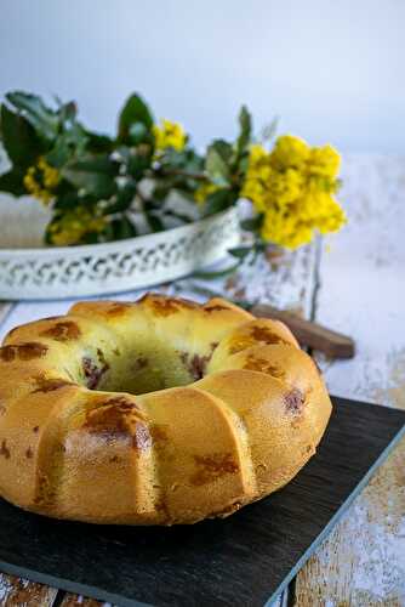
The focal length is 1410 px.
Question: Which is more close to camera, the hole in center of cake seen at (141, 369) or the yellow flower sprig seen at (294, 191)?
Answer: The hole in center of cake, I think.

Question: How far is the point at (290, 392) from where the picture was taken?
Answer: The point at (290, 392) sits about 866 millimeters away.

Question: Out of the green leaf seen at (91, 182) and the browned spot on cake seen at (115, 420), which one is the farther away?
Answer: The green leaf is deeper.

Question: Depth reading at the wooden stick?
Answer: Looks like 1094 millimeters.

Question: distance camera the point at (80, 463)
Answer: 823 millimeters from the camera.

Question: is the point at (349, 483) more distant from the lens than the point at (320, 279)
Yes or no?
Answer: No.

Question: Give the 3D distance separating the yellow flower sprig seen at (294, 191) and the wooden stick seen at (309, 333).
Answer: ~141 millimeters

